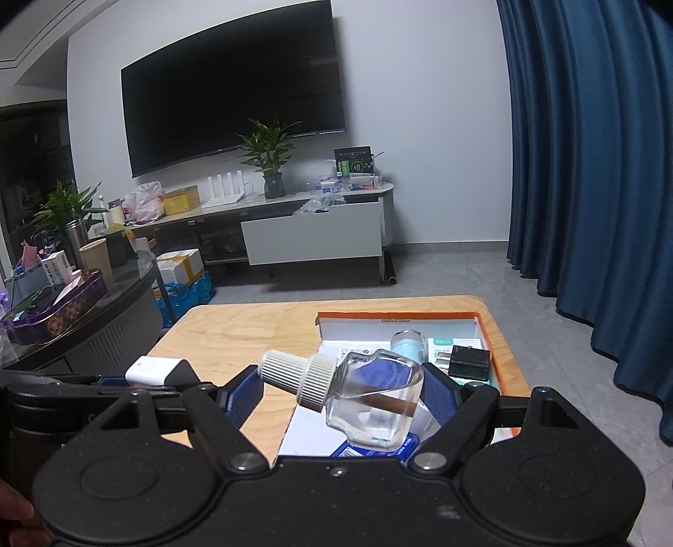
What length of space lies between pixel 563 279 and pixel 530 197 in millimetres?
429

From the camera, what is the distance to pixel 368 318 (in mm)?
421

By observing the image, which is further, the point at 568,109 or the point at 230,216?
the point at 230,216

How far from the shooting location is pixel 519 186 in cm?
129.7

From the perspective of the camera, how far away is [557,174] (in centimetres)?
96.4

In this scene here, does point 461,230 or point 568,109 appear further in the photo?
point 461,230

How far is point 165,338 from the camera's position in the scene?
502mm

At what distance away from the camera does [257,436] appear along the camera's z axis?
0.30 m

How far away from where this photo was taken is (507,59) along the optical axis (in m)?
1.08

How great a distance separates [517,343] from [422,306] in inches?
26.69

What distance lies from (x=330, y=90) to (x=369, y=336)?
1.39 m

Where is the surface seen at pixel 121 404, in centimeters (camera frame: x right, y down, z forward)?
(-6.3, 3.2, 7.2)

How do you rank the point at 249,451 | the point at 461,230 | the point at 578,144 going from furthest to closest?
the point at 461,230 > the point at 578,144 > the point at 249,451

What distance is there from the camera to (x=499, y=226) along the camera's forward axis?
163.0 cm

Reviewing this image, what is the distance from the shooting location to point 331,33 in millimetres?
1158

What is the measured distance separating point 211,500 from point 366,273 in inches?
60.84

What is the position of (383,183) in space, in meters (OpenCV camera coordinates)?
(0.231, -0.570, 1.506)
